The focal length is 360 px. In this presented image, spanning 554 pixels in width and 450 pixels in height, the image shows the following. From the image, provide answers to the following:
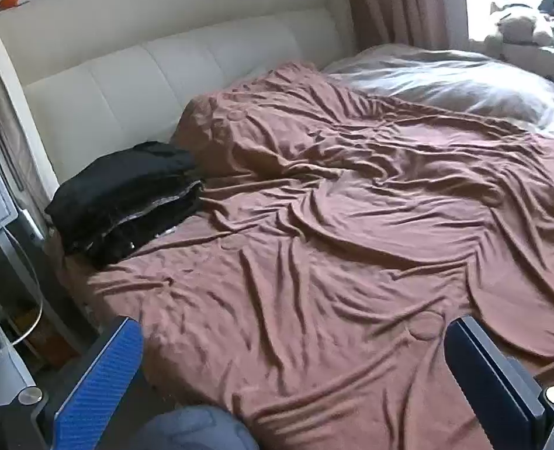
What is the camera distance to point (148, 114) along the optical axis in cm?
95.7

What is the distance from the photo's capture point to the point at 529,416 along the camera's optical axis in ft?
0.206

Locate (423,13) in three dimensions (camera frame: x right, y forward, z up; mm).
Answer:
(643, 1370, 939)

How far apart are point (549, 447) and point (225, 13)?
134.4cm

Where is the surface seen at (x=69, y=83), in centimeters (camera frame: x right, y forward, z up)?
(-54.5, 81.1, 36.1)

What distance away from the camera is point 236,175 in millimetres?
844

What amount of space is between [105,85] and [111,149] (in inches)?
7.05

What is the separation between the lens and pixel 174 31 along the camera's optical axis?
1018 mm

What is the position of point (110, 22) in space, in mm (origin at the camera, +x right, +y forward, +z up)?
(-482, 874, 571)

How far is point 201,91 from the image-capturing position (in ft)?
3.503

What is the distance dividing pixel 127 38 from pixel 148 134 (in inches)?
12.10

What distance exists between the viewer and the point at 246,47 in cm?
118.8

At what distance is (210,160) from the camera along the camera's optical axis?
87.0 cm

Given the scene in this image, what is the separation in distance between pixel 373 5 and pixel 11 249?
5.640 ft

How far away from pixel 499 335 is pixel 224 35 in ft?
3.791

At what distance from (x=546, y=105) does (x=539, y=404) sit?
37.62 inches

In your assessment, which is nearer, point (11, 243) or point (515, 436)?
point (515, 436)

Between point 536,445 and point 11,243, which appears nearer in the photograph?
point 536,445

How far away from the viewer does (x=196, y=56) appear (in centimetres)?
105.2

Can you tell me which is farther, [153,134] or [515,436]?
[153,134]

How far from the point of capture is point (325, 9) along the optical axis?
1.482 meters
